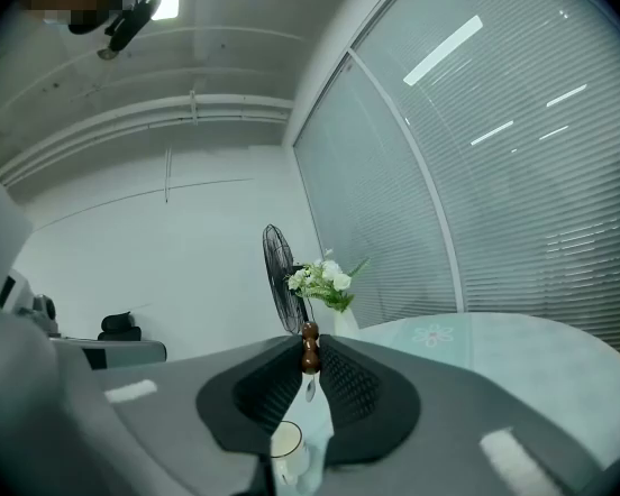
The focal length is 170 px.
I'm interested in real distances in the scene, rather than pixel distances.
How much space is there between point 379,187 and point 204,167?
1760 mm

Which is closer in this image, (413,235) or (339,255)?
(413,235)

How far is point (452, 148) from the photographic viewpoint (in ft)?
1.685

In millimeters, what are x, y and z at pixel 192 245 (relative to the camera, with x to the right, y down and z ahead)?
(-1095, -30, 1409)

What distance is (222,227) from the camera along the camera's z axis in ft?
5.091

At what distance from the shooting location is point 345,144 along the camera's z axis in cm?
105.6

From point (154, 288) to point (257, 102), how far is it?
6.647 feet

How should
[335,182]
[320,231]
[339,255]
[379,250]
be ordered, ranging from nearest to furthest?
[379,250] < [335,182] < [339,255] < [320,231]

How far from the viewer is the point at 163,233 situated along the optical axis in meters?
1.312

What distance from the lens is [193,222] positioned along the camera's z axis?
144.7 cm

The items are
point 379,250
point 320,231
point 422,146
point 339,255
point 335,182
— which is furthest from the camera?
point 320,231

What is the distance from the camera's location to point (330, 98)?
1.055 metres

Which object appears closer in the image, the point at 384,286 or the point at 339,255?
the point at 384,286

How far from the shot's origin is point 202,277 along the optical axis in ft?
4.578

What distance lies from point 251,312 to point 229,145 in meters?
1.897

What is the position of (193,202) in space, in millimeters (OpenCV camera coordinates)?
(-1155, -456, 1478)

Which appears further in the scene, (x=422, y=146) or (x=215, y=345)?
(x=215, y=345)

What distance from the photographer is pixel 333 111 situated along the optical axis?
1079 mm

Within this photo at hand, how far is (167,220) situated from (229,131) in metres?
1.314

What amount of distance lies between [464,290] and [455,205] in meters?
0.361

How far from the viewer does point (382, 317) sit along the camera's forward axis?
104.1 cm

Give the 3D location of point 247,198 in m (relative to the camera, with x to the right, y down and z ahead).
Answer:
(-0.657, -0.529, 1.703)

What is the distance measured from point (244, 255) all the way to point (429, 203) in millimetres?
1514
